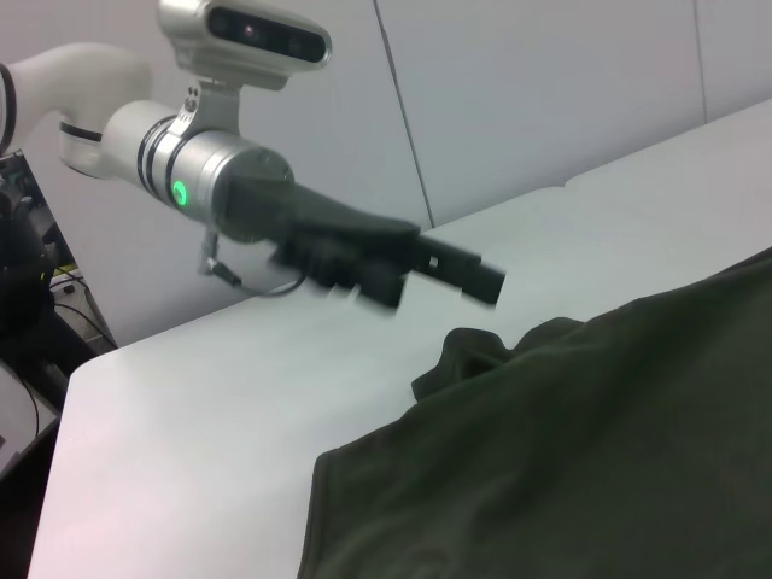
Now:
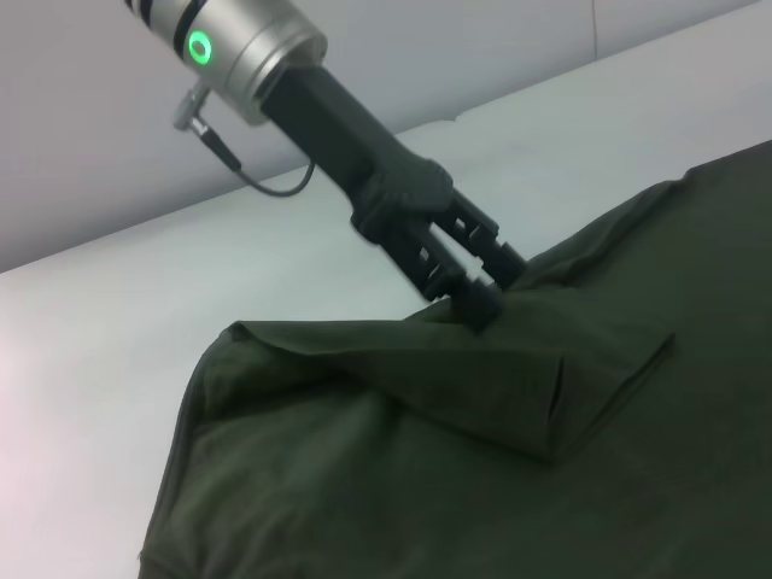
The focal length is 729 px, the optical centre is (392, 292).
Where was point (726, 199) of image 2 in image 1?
out of view
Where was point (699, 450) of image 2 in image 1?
out of view
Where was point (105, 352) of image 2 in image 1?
[241, 414]
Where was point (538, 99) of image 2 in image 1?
[648, 162]
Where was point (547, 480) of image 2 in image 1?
[698, 547]
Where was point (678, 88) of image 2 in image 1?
out of view
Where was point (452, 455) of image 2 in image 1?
[594, 519]
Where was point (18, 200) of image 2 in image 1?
[157, 273]
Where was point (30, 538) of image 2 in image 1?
out of view
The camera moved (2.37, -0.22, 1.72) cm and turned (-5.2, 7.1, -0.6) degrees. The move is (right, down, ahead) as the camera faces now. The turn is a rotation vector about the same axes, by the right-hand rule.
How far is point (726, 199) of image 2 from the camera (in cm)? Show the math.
Match in image 1: out of view, so can't triangulate
Estimated depth ~ 56.3 cm
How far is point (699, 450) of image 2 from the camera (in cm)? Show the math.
Match in image 1: out of view, so can't triangulate
Estimated depth ~ 35.6 cm
